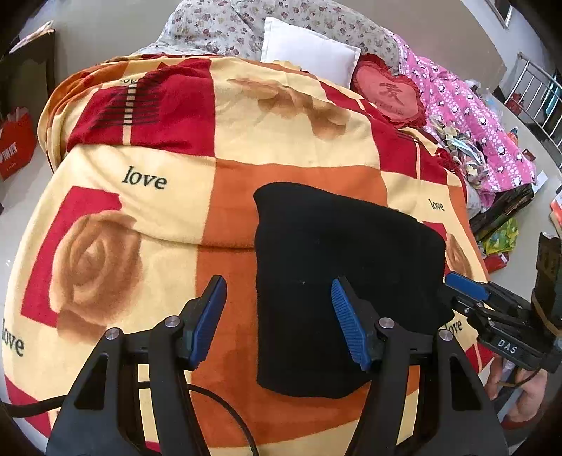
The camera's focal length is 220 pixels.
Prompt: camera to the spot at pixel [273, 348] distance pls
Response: 0.118 meters.

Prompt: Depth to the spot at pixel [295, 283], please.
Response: 0.130 meters.

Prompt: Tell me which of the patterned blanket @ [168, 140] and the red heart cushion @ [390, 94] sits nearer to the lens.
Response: The patterned blanket.

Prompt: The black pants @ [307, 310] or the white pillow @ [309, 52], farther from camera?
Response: The white pillow.

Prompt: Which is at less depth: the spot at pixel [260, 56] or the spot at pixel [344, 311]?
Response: The spot at pixel [344, 311].

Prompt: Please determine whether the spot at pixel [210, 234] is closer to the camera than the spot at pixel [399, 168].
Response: Yes.

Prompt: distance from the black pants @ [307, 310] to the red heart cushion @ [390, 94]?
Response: 0.970 meters.

